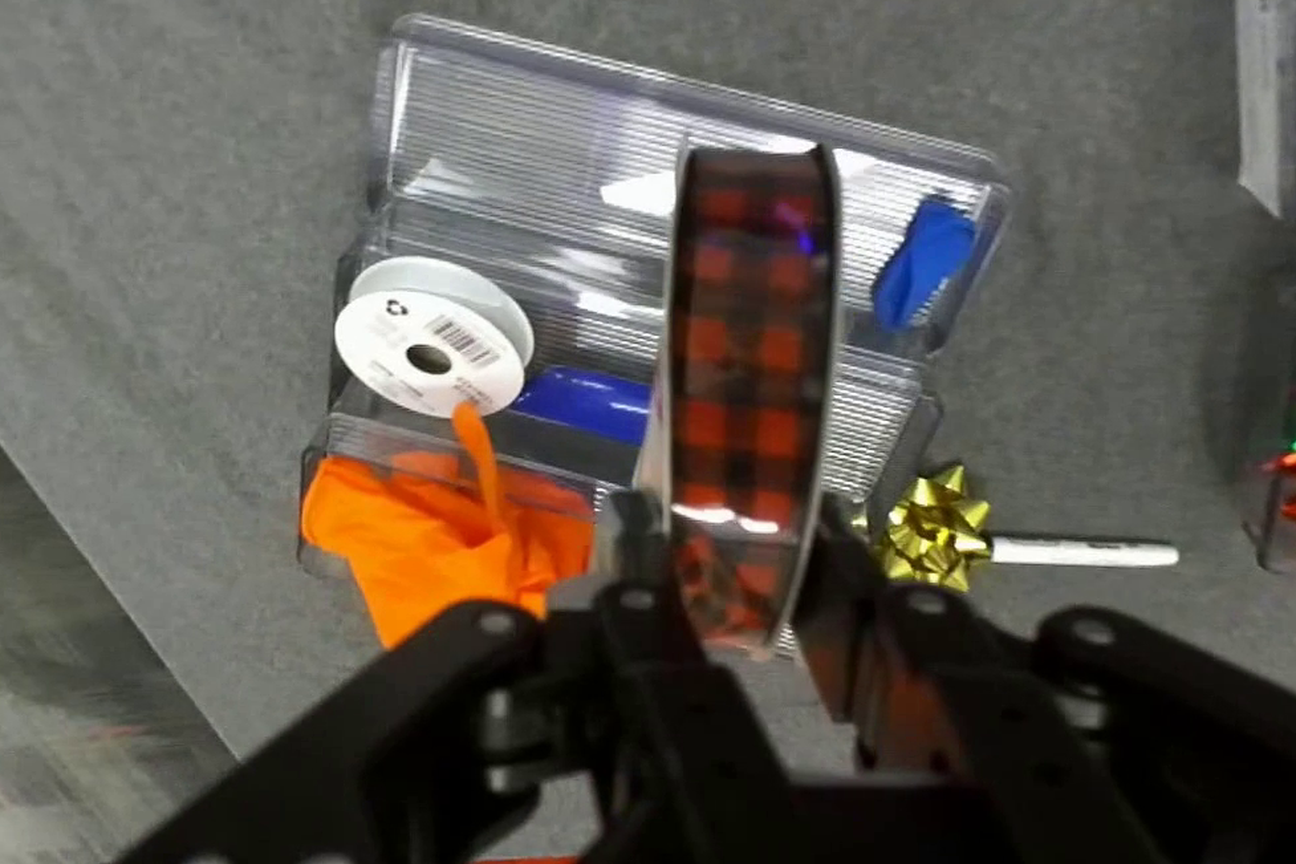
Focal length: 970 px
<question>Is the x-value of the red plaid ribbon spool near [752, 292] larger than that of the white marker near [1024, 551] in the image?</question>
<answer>No</answer>
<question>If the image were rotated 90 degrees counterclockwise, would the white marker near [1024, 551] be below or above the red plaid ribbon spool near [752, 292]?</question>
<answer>Above</answer>
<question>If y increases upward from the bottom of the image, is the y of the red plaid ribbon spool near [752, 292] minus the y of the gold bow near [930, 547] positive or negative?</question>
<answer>Positive</answer>
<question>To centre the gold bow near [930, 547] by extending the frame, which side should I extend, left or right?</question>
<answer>Right</answer>
